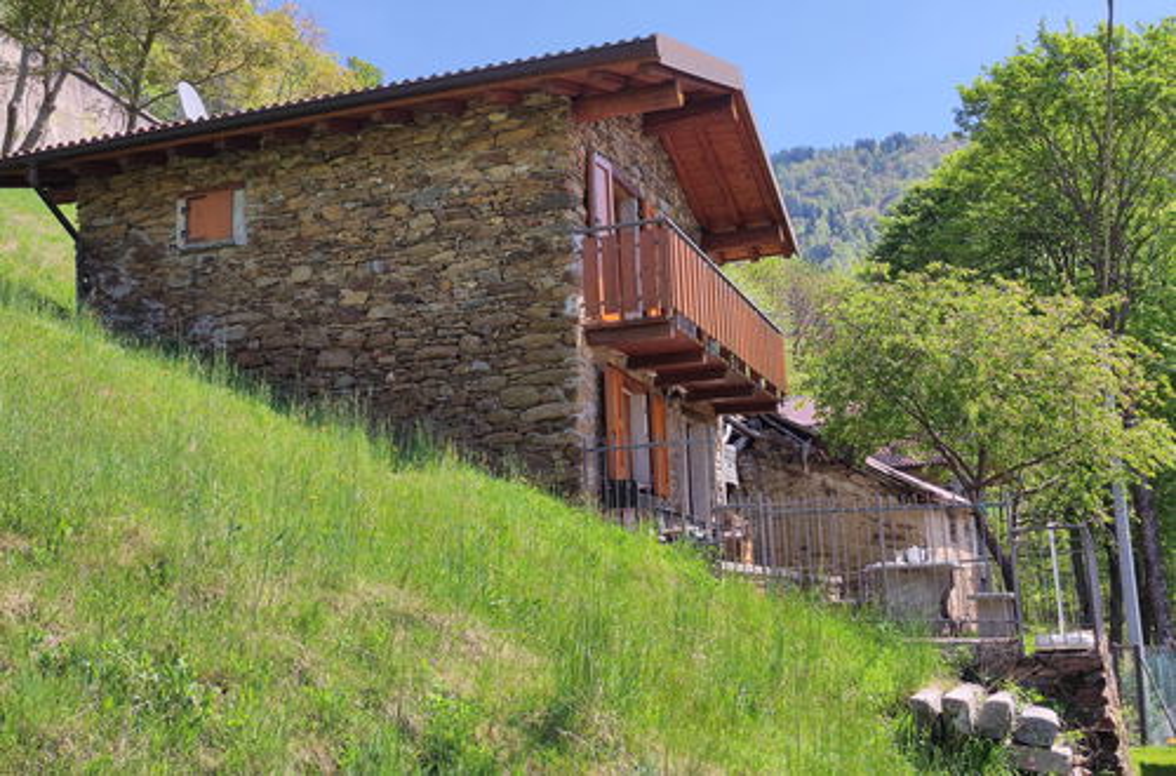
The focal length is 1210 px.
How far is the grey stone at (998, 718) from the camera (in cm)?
800.0
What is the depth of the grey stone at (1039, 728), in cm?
815.6
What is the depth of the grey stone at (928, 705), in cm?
801.6
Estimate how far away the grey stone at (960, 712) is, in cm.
803.1
